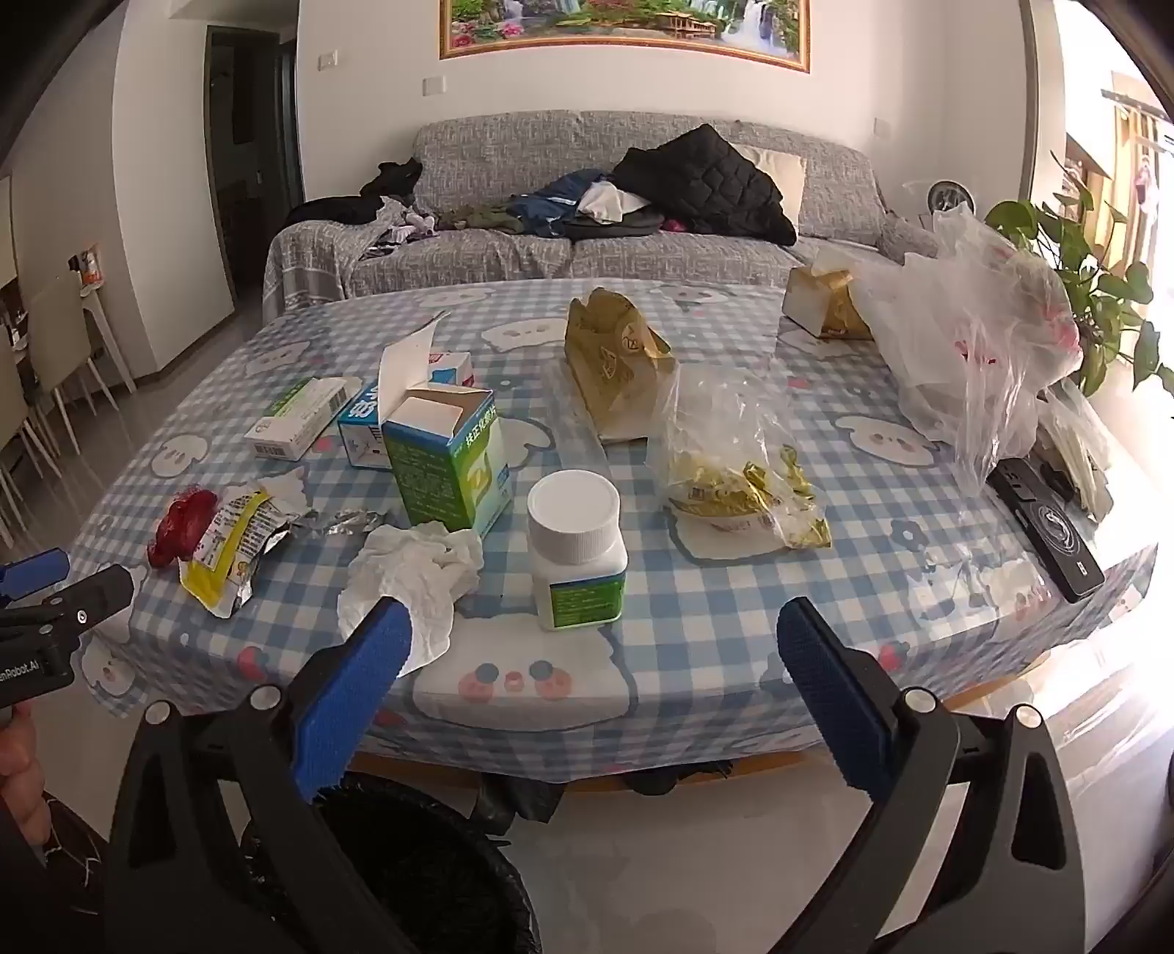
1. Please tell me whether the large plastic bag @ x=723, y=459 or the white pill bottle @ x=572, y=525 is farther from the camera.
The large plastic bag.
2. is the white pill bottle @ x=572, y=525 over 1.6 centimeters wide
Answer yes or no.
Yes.
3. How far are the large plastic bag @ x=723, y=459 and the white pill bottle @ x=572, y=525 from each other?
Around 104 millimeters.
